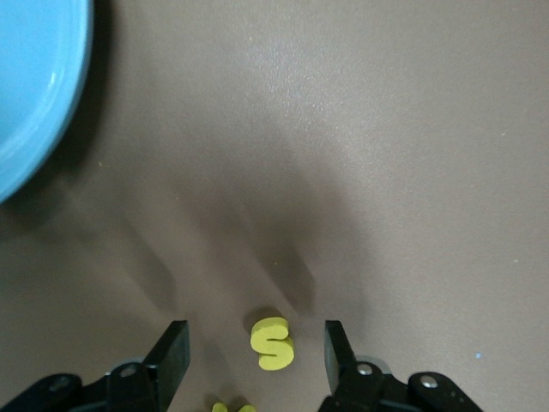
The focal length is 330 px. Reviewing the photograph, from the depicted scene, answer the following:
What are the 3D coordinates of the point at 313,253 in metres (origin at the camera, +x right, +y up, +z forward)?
(0.018, -0.021, 0.162)

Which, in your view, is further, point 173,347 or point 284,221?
point 284,221

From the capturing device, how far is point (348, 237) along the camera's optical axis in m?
0.160

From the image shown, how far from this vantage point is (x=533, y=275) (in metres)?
0.163

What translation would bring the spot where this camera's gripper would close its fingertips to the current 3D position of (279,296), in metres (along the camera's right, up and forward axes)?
(0.011, 0.019, 0.002)

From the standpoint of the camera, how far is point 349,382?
0.105m

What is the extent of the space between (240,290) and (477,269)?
0.385ft

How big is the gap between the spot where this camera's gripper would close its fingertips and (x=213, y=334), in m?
0.024

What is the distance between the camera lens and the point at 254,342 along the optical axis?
0.166m

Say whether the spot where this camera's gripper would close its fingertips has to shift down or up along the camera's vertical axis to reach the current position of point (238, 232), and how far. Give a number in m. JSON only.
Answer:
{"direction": "up", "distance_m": 0.051}

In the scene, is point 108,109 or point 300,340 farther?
point 300,340

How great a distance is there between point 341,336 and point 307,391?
5.9cm

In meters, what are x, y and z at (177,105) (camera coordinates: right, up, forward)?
(-0.045, 0.047, 0.150)

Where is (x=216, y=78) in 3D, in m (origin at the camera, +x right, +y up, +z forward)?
(-0.027, 0.058, 0.148)

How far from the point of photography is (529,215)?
6.18 inches

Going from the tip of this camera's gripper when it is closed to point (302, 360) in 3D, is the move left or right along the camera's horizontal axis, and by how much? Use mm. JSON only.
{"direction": "right", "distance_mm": 23}

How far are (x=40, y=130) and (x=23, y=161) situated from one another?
14 millimetres

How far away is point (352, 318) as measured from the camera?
0.168 metres

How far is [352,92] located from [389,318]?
11.2cm

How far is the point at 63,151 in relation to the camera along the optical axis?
0.153 metres

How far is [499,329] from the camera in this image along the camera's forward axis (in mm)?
168

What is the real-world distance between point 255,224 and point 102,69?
98 mm

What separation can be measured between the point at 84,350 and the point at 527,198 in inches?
9.21

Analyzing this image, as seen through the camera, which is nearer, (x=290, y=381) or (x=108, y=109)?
(x=108, y=109)

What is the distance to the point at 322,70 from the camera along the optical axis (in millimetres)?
147
